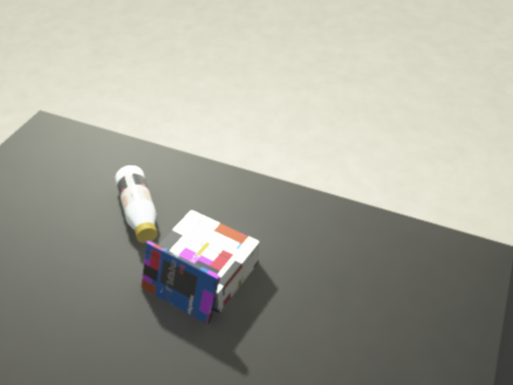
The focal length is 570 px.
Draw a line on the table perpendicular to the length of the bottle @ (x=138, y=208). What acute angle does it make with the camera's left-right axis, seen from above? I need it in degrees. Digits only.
21

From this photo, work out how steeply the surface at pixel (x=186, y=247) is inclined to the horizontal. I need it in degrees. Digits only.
0

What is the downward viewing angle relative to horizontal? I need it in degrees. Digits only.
44

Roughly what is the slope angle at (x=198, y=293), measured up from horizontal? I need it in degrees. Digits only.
69

